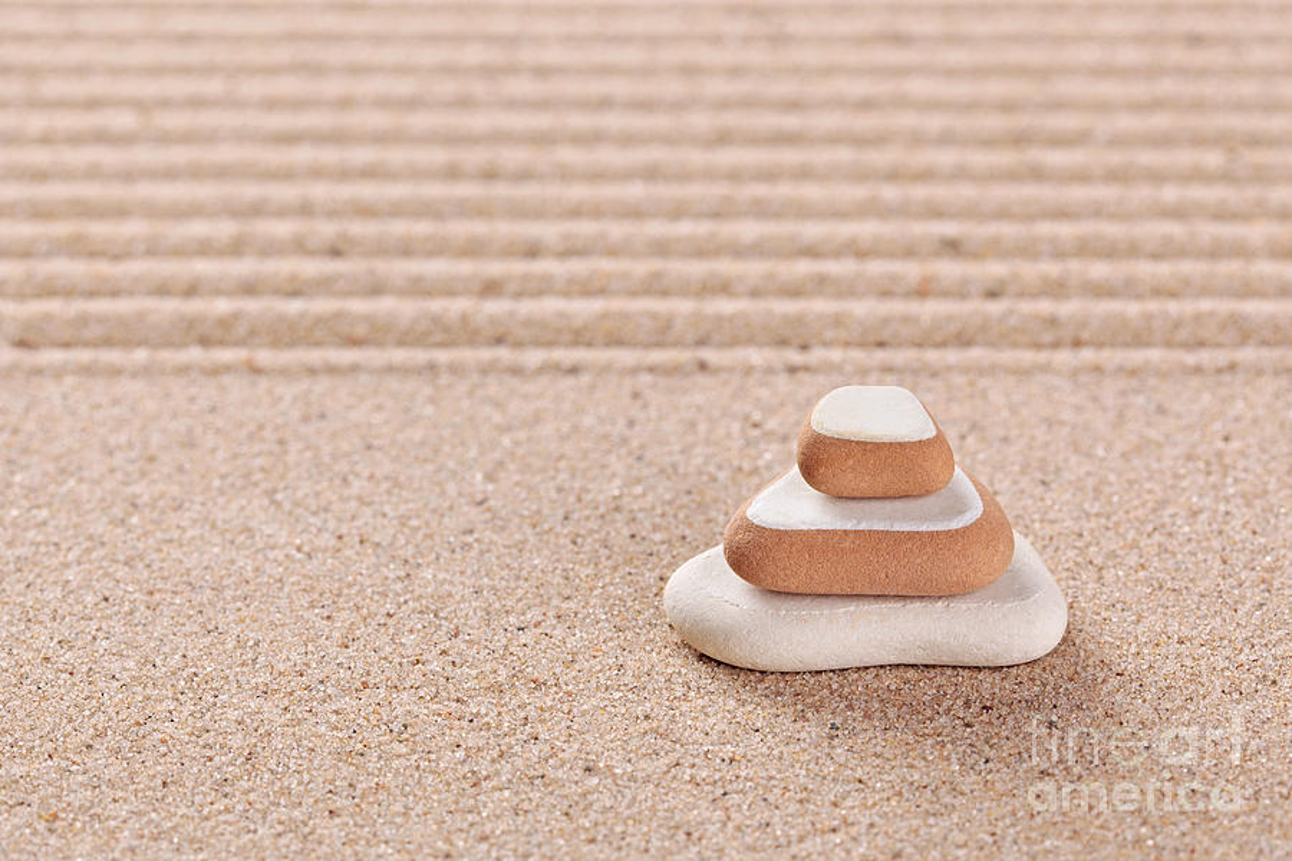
How wide does the hand have to open to take the pebble stack in inches?
2.3
how long is the thing, the smooth stone near (864, 622)
Report lengths in inches.
2.5
